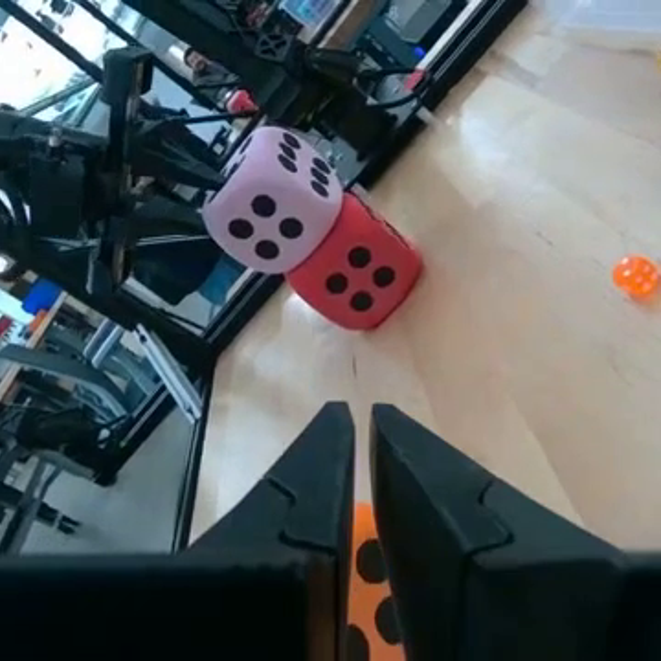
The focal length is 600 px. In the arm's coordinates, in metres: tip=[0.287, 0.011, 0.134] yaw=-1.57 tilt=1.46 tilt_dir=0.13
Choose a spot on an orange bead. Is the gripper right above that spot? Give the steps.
Orange bead: at (636, 272)
Where the gripper would land: right of the picture
Gap right in the picture ~ 0.054 m (as if seen from straight overhead; perspective puts the point's pixel left of the landing spot)
Gap up in the picture ~ 0.162 m
Picture right, in the arm's axes = (cos(yaw), sin(yaw)) = (cos(-1.57), sin(-1.57)) = (0.001, -1.000)
Picture up, in the arm's axes = (-sin(yaw), cos(yaw)) = (1.000, 0.001)
Move = gap right * picture right + gap up * picture up = 0.054 * (0.001, -1.000) + 0.162 * (1.000, 0.001) = (0.162, -0.054) m
New position = tip + move = (0.287, 0.011) + (0.162, -0.054) = (0.449, -0.043) m
Distance to move = sqrt(0.162**2 + (-0.054)**2) = 0.171 m
Lined up (within 0.02 m)? 0.171 >= 0.02, so no
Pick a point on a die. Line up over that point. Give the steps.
Die: at (268, 217)
Where the gripper would land: right of the picture
Gap right in the picture ~ -0.084 m
Gap up in the picture ~ 0.323 m
Picture right, in the arm's axes = (cos(yaw), sin(yaw)) = (cos(-1.57), sin(-1.57)) = (0.001, -1.000)
Picture up, in the arm's axes = (-sin(yaw), cos(yaw)) = (1.000, 0.001)
Move = gap right * picture right + gap up * picture up = -0.084 * (0.001, -1.000) + 0.323 * (1.000, 0.001) = (0.323, 0.084) m
New position = tip + move = (0.287, 0.011) + (0.323, 0.084) = (0.610, 0.095) m
Distance to move = sqrt(0.323**2 + 0.084**2) = 0.334 m
Lined up to begin with (within 0.02 m)? 0.334 >= 0.02, so no
